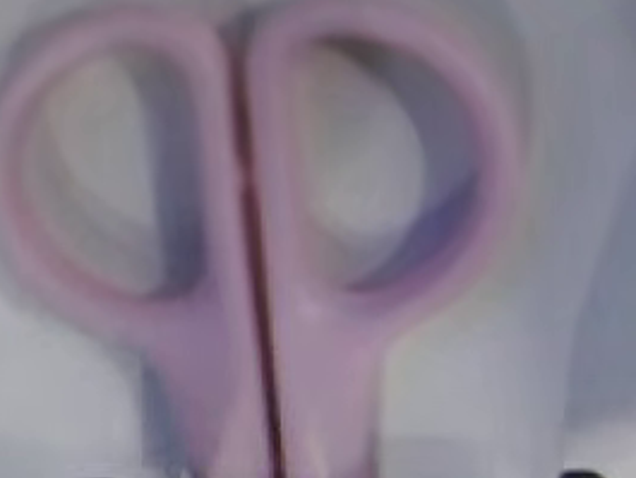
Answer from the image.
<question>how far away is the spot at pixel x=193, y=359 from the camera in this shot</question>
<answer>12.4 cm.</answer>
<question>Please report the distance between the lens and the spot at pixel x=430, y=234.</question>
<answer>12.0 cm.</answer>
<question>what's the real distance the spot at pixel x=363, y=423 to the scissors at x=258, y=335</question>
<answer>1.6 cm.</answer>
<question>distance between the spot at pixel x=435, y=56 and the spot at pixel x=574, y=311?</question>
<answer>3.1 cm.</answer>
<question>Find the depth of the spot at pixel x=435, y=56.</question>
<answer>11.4 cm.</answer>
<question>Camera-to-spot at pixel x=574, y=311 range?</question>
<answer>12.2 cm.</answer>
